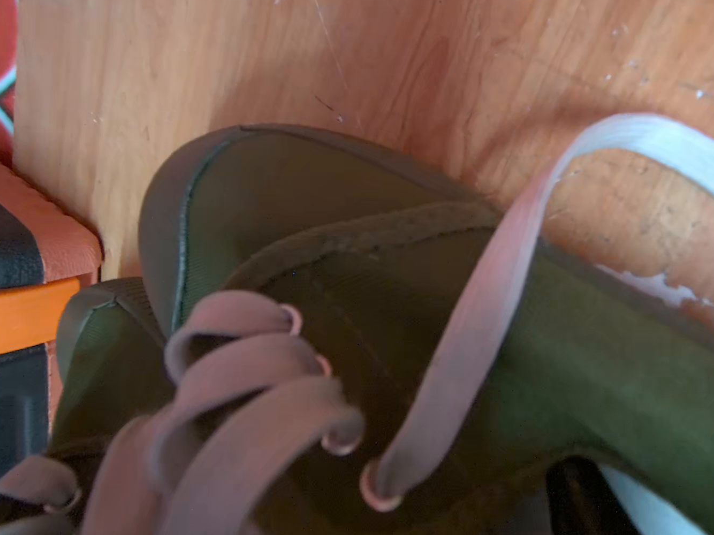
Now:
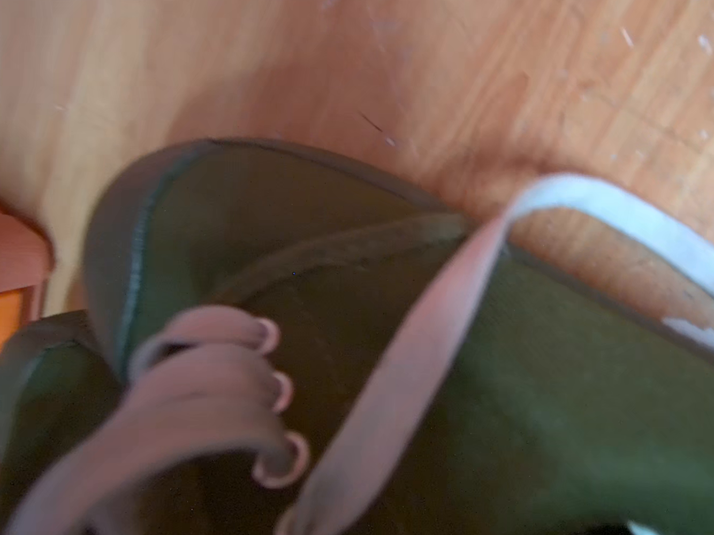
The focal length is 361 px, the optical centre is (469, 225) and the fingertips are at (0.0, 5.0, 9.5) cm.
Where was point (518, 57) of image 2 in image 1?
[439, 23]
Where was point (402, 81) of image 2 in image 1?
[344, 61]
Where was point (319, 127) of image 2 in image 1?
[283, 113]
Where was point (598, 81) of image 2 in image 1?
[509, 36]
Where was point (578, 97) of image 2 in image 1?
[492, 54]
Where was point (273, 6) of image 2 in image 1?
[239, 7]
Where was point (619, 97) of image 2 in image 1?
[529, 49]
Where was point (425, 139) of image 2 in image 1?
[368, 113]
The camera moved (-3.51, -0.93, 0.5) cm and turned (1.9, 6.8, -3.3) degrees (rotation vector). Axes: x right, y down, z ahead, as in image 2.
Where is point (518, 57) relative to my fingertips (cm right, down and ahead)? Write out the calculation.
Same point in image 1: (439, 23)
Lens distortion: small
Corrected for the turn = (439, 23) rotated by (-1.9, -6.8, 3.3) degrees = (408, 33)
Disparity in x = 408 − 518 = -110 px
Pixels from centre = 408 − 469 = -61 px
Depth = (focal length × move right − pixels from centre × move ahead) ÷ disparity = (361 × (-3.51) − (-61) × 0.5) ÷ (-110) = (-1267.11 − (-30.5)) ÷ (-110) = -1236.61 ÷ (-110) = 11.2 cm
Right of the camera ≈ 1.5 cm
Down from the camera ≈ -4.9 cm
From the fingertips = (right, down, depth) − fingertips = (1.5, -4.9, 11.2) − (0.0, 5.0, 9.5) = (1.5, -9.9, 1.7) cm
If I closed now, would that point be between the fingertips? no
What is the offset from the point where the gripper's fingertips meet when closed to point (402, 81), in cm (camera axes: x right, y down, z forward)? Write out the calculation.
Same point in image 1: (344, 61)
Lens distortion: small
Corrected for the turn = (344, 61) rotated by (-1.9, -6.8, 3.3) degrees = (306, 59)
Disparity in x = 306 − 402 = -96 px
Pixels from centre = 306 − 469 = -163 px
Depth = (focal length × move right − pixels from centre × move ahead) ÷ disparity = (361 × (-3.51) − (-163) × 0.5) ÷ (-96) = (-1267.11 − (-81.5)) ÷ (-96) = -1185.61 ÷ (-96) = 12.4 cm
Right of the camera ≈ -2.3 cm
Down from the camera ≈ -4.6 cm
From the fingertips = (right, down, depth) − fingertips = (-2.3, -4.6, 12.4) − (0.0, 5.0, 9.5) = (-2.3, -9.6, 2.9) cm
If I closed now, would that point be between the fingertips? no
